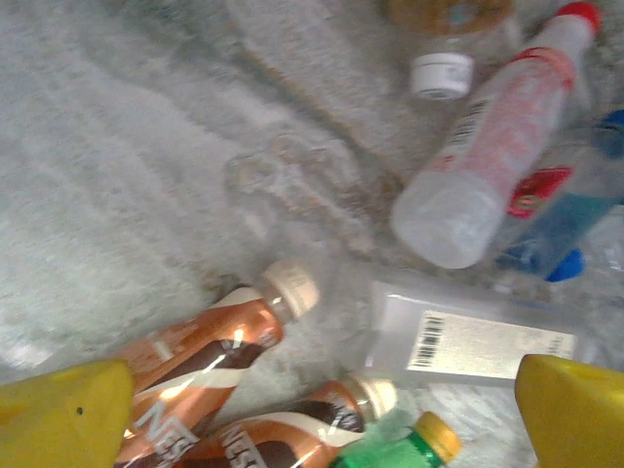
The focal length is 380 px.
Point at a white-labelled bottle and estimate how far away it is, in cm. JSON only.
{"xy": [447, 214], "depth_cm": 19.3}
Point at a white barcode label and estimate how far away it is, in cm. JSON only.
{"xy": [453, 343], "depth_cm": 20.5}
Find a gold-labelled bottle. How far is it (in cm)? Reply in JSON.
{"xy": [189, 365], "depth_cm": 16.6}
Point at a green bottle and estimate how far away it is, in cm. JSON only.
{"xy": [432, 444], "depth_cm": 23.7}
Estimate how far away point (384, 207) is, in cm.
24.7
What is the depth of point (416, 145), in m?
0.249
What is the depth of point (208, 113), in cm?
20.0
